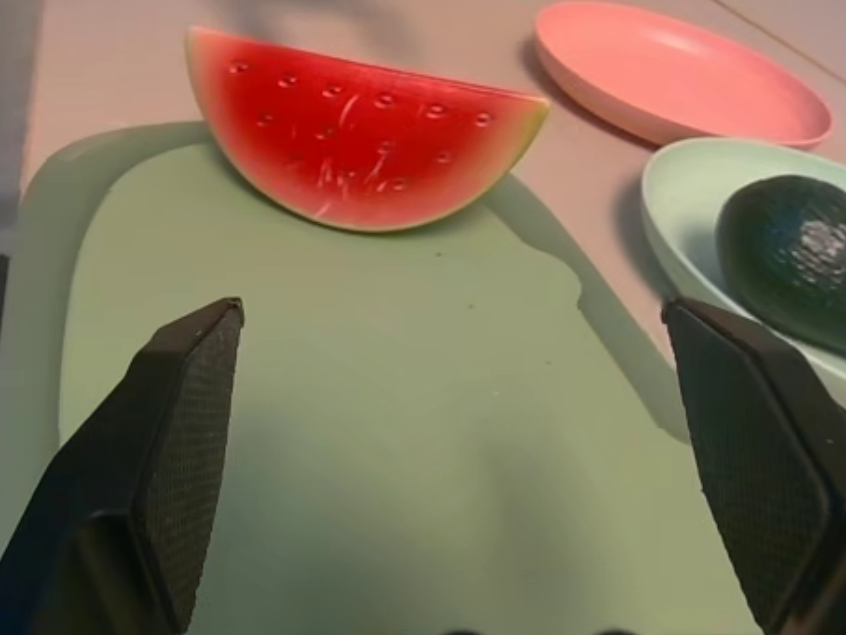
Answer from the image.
Q: Longest side of the watermelon near (x=360, y=148) — how long, in mm?
A: 115
Q: distance camera the pink plate near (x=651, y=73)
[mm]
A: 494
Q: width of the watermelon near (x=360, y=148), in mm?
A: 63
